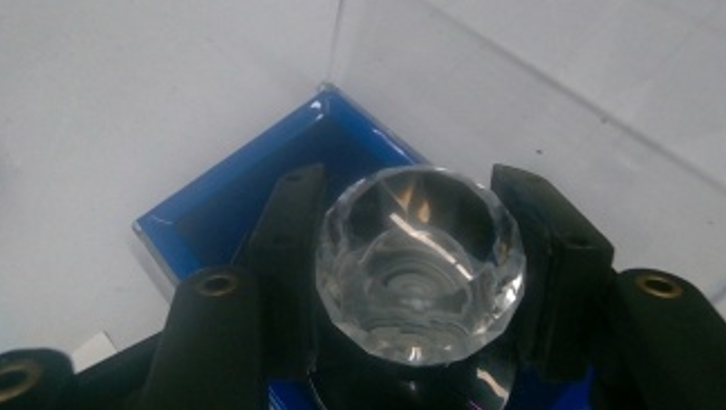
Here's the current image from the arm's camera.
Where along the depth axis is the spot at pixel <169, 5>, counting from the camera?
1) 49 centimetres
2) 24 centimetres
2
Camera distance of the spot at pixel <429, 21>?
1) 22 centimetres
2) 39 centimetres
1
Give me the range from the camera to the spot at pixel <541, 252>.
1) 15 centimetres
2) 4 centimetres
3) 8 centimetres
3
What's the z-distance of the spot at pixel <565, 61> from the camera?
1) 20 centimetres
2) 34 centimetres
1
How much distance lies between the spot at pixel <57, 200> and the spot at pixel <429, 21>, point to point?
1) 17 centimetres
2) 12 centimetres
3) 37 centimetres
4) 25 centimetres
1
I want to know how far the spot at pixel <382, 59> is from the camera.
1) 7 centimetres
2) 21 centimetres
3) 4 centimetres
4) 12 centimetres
2
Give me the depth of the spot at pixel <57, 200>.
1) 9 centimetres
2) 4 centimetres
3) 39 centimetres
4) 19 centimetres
4
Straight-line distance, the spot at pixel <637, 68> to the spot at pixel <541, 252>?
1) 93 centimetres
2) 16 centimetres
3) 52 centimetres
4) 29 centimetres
2
